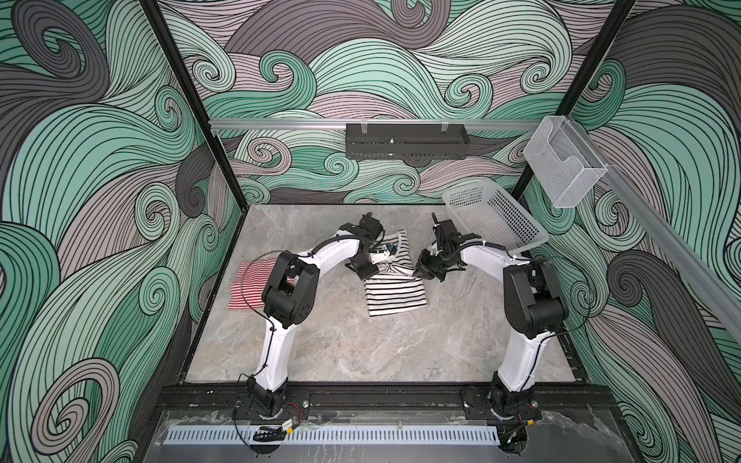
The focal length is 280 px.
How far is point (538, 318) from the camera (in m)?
0.511
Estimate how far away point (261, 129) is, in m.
1.010
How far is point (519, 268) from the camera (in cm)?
53.1
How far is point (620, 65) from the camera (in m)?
0.741
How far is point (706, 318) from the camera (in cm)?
56.2
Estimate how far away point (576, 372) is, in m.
0.829
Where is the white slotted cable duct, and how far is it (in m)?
(232, 436), 0.708 m
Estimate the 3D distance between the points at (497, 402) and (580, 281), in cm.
48.9
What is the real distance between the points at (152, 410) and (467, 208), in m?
1.246
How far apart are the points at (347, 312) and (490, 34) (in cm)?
92.3
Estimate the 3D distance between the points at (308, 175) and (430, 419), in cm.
93.1
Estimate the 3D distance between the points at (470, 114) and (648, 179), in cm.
51.1
